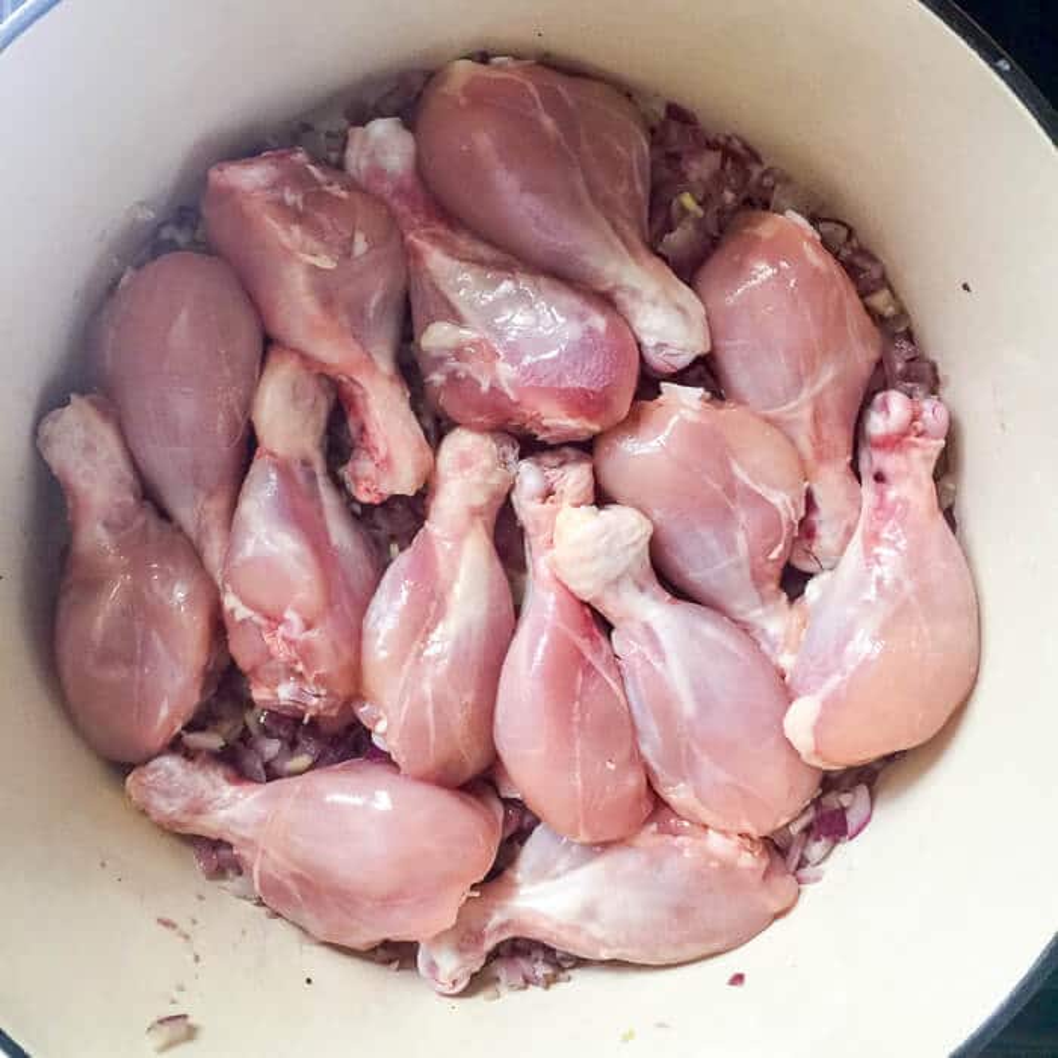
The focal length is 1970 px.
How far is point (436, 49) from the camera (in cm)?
56.5
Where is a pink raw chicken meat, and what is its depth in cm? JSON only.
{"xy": [564, 682], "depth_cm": 55.8}
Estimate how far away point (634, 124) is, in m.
0.57
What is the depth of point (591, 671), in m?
0.56
